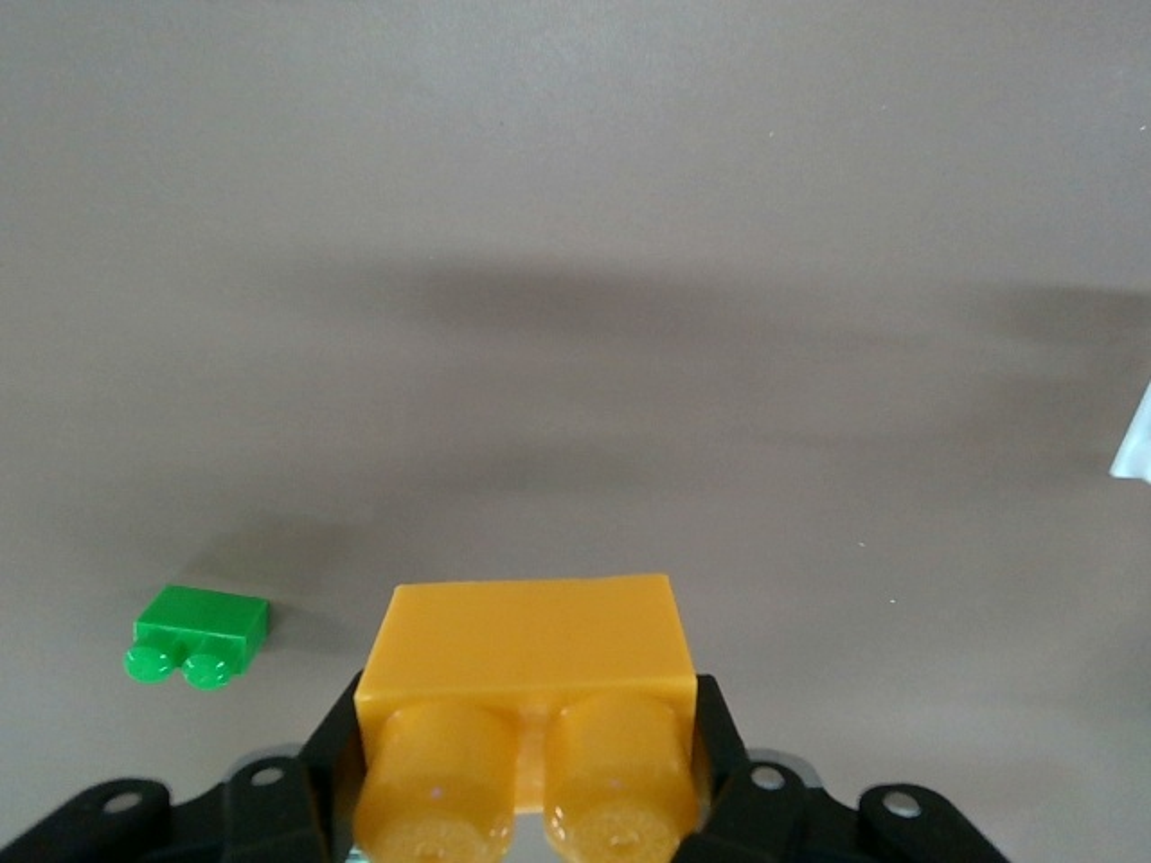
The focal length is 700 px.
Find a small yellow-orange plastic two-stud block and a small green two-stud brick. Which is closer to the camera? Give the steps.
Small yellow-orange plastic two-stud block: pixel (527, 671), depth ≈ 13.0 cm
Small green two-stud brick: pixel (195, 633), depth ≈ 40.4 cm
Compare the depths: 13.0 < 40.4
Closer: small yellow-orange plastic two-stud block
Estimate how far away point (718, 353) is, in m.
0.40
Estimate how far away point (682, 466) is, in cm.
42.4
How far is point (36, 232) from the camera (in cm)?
34.8
